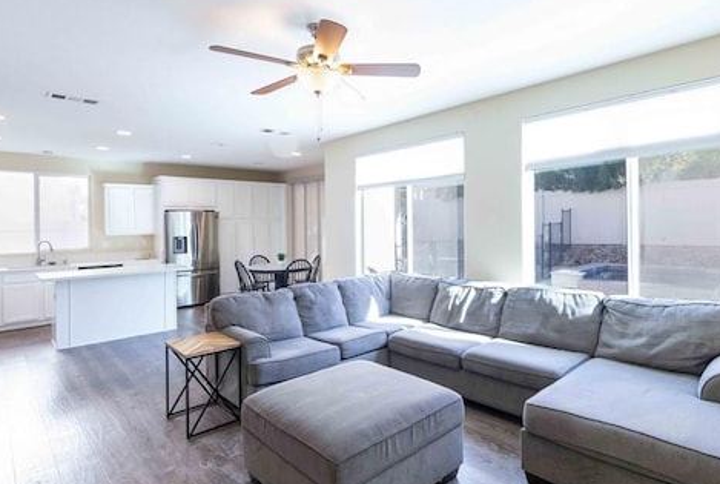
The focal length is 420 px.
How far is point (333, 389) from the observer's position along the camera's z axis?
7.43 feet

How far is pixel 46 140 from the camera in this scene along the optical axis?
222 inches

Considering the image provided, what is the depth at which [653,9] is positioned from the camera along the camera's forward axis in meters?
2.38

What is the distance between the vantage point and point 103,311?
5.24 metres

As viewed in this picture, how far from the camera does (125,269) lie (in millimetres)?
5403

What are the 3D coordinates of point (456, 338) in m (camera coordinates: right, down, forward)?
(0.79, 0.78, 3.38)

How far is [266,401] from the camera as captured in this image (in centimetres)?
224

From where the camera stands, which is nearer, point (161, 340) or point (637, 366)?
point (637, 366)

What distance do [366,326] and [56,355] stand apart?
352 cm

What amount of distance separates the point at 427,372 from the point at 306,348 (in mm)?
1005

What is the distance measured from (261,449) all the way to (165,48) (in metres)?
2.59

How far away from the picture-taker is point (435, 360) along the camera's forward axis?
131 inches

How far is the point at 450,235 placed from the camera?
4.70m

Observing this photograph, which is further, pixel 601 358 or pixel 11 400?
pixel 11 400

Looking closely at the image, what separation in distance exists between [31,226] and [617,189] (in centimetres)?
779

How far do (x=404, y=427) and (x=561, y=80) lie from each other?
310 cm

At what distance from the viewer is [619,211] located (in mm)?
3283

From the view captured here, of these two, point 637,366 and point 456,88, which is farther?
point 456,88

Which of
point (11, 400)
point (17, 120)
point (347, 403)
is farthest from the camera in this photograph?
point (17, 120)

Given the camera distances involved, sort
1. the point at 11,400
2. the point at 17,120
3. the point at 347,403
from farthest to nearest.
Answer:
the point at 17,120, the point at 11,400, the point at 347,403

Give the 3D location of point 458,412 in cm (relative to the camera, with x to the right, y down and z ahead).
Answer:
(53, 91, 226)

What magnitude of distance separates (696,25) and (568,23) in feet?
2.73

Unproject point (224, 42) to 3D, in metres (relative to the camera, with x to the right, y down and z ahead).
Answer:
(-0.88, -1.31, 2.80)
